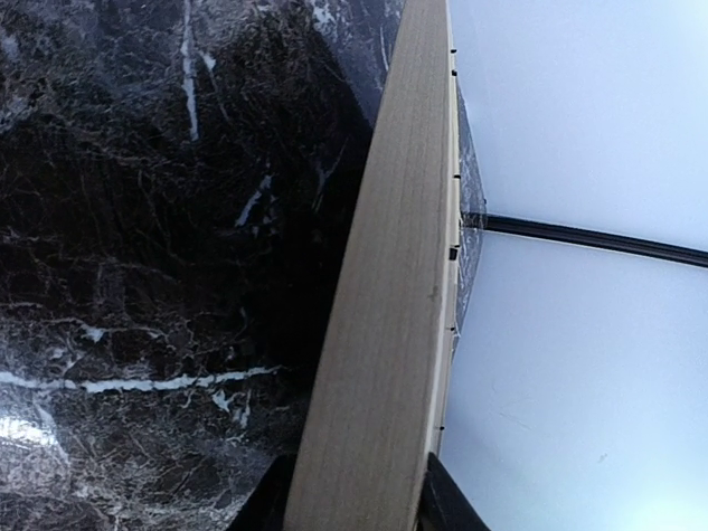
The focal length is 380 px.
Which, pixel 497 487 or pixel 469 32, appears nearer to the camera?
pixel 469 32

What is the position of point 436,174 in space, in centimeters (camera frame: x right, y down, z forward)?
(2.4, -2.6, 10.7)

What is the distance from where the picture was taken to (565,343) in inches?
30.44

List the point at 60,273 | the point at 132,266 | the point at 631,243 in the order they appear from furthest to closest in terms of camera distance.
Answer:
the point at 631,243, the point at 132,266, the point at 60,273

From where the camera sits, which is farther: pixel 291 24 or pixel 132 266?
pixel 291 24

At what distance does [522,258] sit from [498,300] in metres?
0.125

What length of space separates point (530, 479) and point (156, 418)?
802 millimetres

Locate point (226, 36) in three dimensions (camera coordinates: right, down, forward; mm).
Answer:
(-66, -120, 168)

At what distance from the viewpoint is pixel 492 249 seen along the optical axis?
93.3 cm

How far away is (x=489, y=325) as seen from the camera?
861 mm

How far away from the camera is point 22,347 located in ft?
0.350

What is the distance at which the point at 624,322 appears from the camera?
0.732m

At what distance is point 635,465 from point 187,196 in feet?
3.067

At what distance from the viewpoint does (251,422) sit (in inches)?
9.38

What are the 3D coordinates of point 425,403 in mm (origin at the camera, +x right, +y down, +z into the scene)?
(15, 29, 78)

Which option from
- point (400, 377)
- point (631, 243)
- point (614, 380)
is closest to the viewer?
point (400, 377)

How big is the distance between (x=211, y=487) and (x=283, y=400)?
84mm

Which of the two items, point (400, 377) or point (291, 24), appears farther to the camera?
point (291, 24)

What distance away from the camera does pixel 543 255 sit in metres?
0.875

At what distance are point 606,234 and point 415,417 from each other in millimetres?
953

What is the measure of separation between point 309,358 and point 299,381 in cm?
2.0

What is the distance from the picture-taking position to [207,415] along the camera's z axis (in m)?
0.202

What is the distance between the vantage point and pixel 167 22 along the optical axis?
13.7 centimetres
